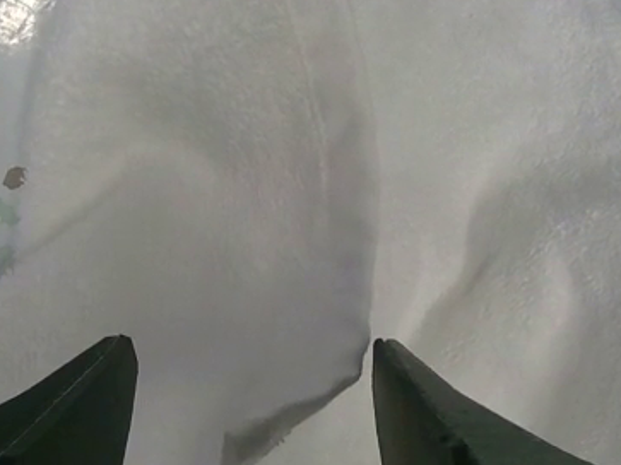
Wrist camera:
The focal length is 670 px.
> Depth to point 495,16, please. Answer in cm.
22.0 cm
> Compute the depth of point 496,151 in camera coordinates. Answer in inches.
9.1 in
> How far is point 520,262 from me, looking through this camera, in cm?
20.5 cm
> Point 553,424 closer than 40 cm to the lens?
yes
